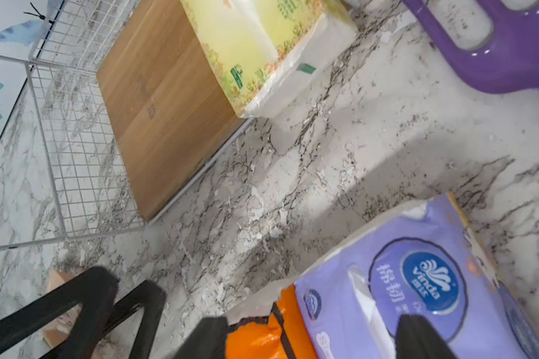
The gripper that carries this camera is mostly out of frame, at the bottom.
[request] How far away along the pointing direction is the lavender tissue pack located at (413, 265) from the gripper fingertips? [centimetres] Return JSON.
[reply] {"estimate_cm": 6.5}
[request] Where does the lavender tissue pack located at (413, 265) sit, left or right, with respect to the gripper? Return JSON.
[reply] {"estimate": "right"}
